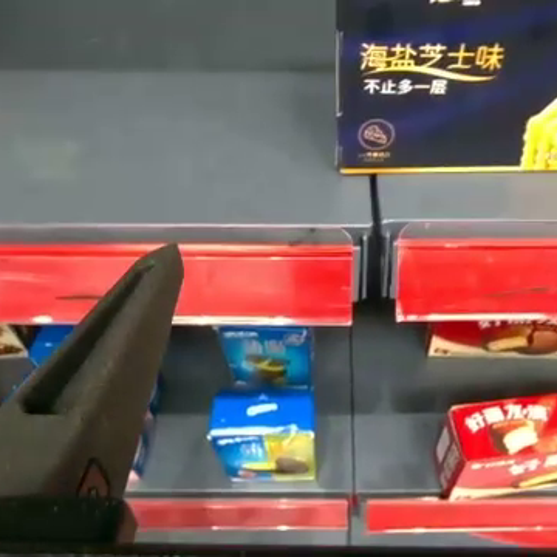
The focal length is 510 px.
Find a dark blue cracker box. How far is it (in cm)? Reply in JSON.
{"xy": [260, 430], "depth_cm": 46.5}
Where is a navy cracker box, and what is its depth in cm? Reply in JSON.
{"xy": [491, 84], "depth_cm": 21.6}
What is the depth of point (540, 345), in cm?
58.5
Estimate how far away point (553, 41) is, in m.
0.202
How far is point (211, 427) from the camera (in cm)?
46.6
